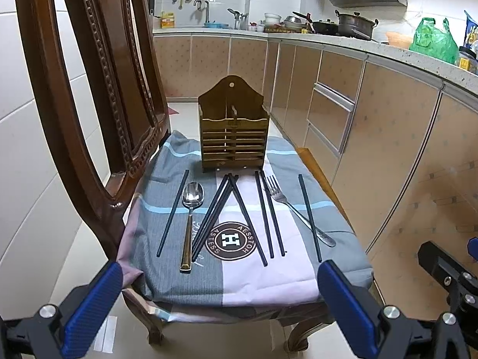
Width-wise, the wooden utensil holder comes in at 138 mm.
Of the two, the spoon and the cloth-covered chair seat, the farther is the spoon.
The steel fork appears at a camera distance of 424 mm.
